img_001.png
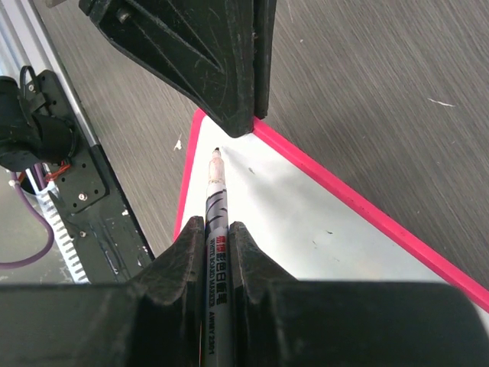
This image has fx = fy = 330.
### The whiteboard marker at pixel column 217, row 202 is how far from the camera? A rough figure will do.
145 mm.

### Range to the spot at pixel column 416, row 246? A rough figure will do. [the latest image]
147 mm.

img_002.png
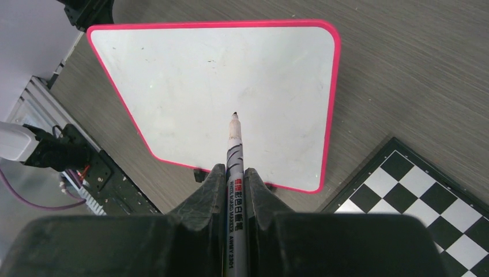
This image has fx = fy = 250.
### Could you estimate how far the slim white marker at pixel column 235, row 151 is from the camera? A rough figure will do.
149 mm.

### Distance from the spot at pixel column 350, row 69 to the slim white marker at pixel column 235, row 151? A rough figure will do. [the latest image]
375 mm.

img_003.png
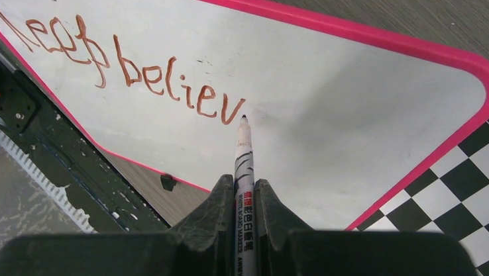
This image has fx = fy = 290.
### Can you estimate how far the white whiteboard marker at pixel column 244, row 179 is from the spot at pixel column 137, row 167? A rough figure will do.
344 mm.

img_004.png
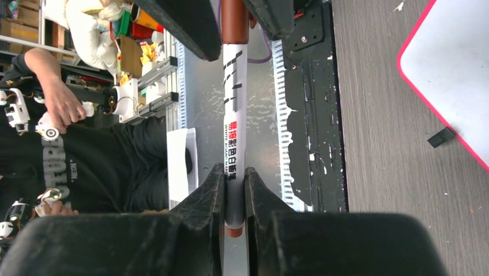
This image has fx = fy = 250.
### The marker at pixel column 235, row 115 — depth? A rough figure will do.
110 mm.

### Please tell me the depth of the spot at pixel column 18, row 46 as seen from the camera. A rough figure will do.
2723 mm.

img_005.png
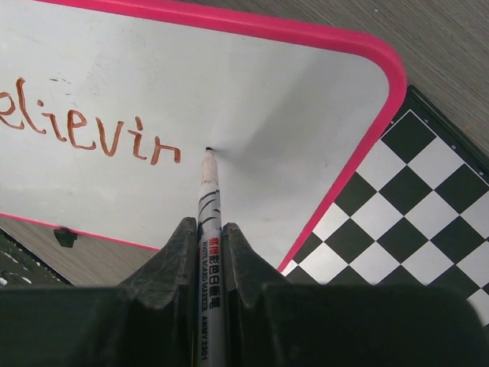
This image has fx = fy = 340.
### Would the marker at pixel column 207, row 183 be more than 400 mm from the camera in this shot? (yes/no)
No.

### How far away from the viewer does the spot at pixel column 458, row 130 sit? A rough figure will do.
325 mm.

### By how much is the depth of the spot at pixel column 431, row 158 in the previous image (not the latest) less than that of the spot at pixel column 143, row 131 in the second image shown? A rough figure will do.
146 mm.

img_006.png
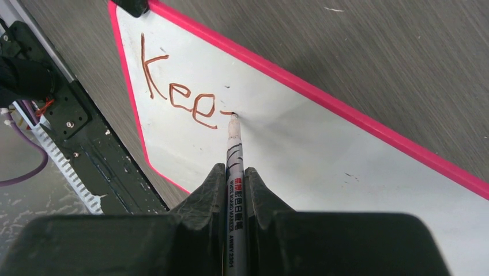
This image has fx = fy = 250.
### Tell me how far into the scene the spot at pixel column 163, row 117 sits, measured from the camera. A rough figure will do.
239 mm.

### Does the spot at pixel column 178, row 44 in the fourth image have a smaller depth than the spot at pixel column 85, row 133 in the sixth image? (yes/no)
No.

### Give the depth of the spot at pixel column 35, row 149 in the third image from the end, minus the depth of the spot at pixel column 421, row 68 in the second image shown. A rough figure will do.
507 mm.

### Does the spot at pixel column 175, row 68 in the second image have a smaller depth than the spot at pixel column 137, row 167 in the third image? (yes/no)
Yes.

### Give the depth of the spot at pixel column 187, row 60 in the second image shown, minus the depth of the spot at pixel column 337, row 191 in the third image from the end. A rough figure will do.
-99 mm.

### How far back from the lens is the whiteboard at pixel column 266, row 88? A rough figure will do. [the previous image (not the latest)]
141 mm.

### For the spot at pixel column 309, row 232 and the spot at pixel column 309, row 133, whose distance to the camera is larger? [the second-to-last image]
The spot at pixel column 309, row 232.

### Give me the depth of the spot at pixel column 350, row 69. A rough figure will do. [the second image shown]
439 mm.

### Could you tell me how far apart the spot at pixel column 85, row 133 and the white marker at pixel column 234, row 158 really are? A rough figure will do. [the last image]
380 mm.

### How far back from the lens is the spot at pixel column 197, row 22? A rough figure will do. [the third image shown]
156 mm.

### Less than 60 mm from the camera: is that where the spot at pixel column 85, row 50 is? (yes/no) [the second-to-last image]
No.

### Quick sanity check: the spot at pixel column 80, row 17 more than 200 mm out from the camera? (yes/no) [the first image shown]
Yes.

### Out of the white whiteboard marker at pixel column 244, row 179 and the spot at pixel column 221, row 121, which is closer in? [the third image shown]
The white whiteboard marker at pixel column 244, row 179.

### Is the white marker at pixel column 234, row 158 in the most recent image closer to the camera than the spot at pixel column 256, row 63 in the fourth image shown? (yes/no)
Yes.

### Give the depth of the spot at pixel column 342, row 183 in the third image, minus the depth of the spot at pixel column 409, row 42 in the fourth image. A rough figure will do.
-74 mm.

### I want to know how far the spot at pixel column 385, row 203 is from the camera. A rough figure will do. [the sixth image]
167 mm.

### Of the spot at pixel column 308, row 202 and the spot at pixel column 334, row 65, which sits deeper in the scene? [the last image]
The spot at pixel column 334, row 65.

